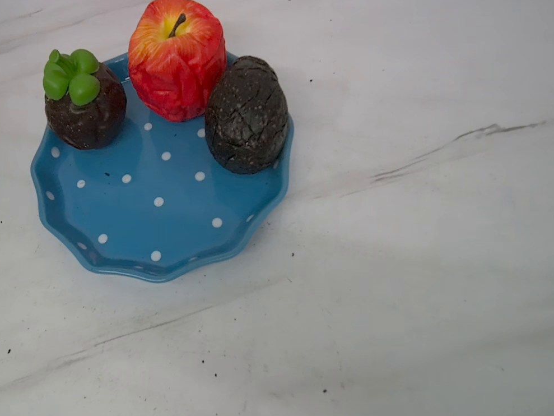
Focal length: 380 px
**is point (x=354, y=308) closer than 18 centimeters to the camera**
No

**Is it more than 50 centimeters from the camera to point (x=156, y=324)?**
No

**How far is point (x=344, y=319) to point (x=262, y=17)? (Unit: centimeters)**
26.1 centimeters

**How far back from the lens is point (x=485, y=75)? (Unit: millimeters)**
343 millimeters

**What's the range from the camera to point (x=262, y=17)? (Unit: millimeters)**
367 millimeters

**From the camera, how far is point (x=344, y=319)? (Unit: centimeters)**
25.1 centimeters

